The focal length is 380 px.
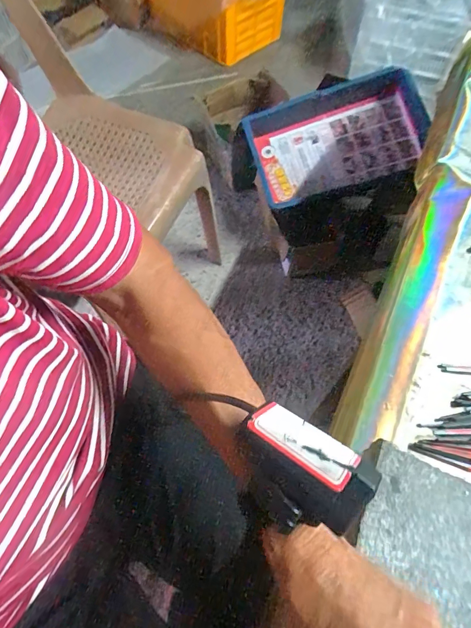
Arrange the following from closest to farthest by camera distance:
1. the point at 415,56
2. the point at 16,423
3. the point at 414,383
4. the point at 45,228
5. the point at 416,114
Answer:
the point at 45,228, the point at 16,423, the point at 414,383, the point at 416,114, the point at 415,56

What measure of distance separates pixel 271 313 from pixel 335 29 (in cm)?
99.2

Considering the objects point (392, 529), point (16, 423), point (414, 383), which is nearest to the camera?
point (16, 423)

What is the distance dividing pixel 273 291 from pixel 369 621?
2.827ft

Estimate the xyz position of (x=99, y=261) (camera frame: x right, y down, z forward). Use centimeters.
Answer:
(-8.1, -3.1, 22.7)

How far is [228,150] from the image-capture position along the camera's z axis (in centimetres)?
105.4

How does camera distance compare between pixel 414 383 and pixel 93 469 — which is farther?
pixel 414 383

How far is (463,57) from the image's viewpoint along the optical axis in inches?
26.12

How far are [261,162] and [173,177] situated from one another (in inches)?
14.77

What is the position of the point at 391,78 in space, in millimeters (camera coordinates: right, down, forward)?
(375, -565, 914)

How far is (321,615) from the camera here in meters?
0.180

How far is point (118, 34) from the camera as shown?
1473 mm

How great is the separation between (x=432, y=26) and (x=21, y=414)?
4.819ft

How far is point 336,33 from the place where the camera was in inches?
49.40

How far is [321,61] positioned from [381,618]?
5.152ft

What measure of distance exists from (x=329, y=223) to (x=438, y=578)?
32.88 inches

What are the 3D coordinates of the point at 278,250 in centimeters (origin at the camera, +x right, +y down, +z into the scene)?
(11.7, -17.1, 102.6)

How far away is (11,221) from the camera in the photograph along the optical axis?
0.615 feet

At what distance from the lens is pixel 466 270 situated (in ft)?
1.371

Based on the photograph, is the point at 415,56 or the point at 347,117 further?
the point at 415,56

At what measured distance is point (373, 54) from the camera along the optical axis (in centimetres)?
121.9

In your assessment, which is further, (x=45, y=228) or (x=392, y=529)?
(x=392, y=529)

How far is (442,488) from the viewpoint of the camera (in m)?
0.273
